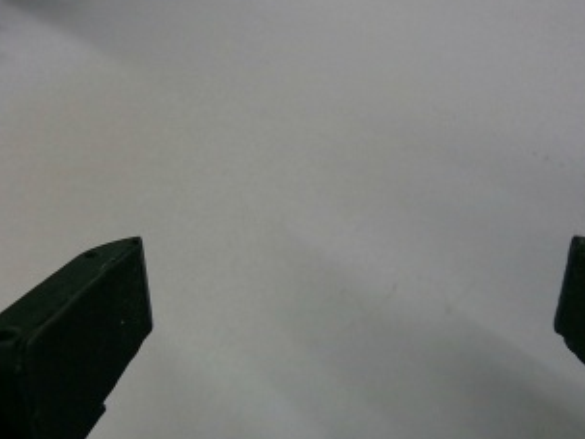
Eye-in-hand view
1. Find which of pixel column 351, row 108 and pixel column 31, row 305 lies farther from the camera.
pixel column 351, row 108
2. Find which of pixel column 241, row 405 and pixel column 237, row 156 lies farther from the camera.
pixel column 237, row 156
3. Find which of pixel column 576, row 301 and pixel column 337, row 413 lies farther from the camera.
pixel column 337, row 413
4. What's the depth of pixel column 129, row 413 in this frame?
138 millimeters
5. Give the 3D distance separating pixel column 129, row 413 and pixel column 237, row 156.
114 millimeters
6. From pixel column 576, row 301, how far is pixel column 31, row 305?
99 millimeters
